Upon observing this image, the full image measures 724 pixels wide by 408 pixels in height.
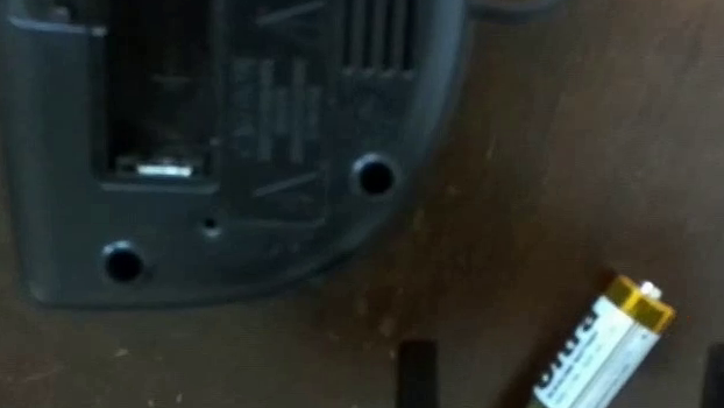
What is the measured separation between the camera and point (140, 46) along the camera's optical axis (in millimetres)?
131

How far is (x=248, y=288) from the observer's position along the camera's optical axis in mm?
134

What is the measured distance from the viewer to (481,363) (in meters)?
0.178

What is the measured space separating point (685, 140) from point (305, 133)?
8.3cm

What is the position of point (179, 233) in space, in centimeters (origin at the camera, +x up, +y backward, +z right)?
(-0.5, -13.0, -2.7)

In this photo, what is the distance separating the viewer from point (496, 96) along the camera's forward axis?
0.167 meters

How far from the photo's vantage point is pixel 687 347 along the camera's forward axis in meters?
0.178

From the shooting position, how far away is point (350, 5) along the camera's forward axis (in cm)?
12.6

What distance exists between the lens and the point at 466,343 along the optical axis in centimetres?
17.7

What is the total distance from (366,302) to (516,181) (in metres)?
0.039

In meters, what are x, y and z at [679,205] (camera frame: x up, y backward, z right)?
(0.000, -0.171, 0.065)

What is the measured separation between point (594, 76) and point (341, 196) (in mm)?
64

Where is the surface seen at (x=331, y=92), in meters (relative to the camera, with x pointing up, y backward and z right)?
(0.016, -0.128, -0.004)

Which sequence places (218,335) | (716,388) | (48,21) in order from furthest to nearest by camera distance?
1. (218,335)
2. (716,388)
3. (48,21)

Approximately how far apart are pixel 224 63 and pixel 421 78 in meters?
0.029

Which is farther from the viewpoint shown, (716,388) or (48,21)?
(716,388)

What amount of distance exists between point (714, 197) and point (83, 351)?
0.133 metres

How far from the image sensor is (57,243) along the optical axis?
12.9 centimetres

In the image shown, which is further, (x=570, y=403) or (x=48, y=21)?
(x=570, y=403)

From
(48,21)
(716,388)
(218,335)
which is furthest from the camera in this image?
(218,335)

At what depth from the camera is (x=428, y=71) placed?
12.9 centimetres

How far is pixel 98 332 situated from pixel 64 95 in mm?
67
